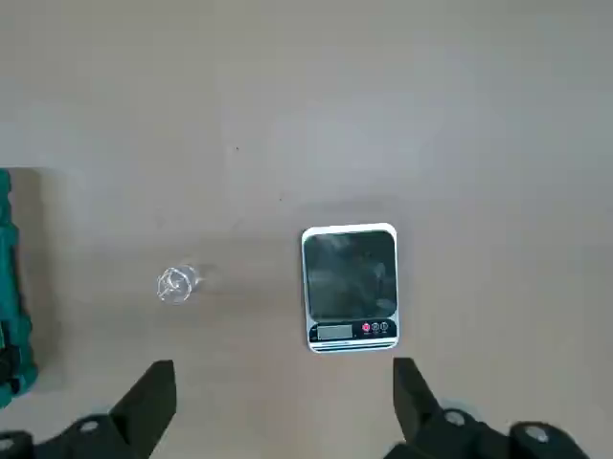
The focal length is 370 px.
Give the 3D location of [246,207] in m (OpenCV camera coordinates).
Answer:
(-0.095, -0.038, 0.577)

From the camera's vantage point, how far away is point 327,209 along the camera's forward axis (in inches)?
22.87

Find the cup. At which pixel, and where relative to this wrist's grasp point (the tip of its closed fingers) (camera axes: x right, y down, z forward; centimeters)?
(176, 284), offset (-19.8, 3.0, 42.8)

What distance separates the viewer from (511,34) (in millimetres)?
559

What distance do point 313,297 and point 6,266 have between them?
45.7cm

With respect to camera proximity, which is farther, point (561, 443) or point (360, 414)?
point (360, 414)

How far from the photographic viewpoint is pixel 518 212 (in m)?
0.591

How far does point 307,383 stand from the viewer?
2.014 feet

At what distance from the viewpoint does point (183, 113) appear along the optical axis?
557 millimetres

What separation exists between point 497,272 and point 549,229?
10.7 centimetres

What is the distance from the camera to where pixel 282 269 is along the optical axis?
1.935 ft

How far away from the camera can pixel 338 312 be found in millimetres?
585

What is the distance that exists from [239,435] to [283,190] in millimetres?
418

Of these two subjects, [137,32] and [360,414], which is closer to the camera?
[137,32]

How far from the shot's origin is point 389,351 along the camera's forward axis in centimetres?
61.2

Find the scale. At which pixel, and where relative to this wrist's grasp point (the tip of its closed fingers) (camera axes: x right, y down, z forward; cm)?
[350, 284], offset (7.4, 2.9, 42.2)

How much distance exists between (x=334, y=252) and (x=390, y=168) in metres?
0.157

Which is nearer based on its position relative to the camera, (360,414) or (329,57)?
(329,57)

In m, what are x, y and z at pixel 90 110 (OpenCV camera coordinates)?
(-0.326, -0.181, 0.552)
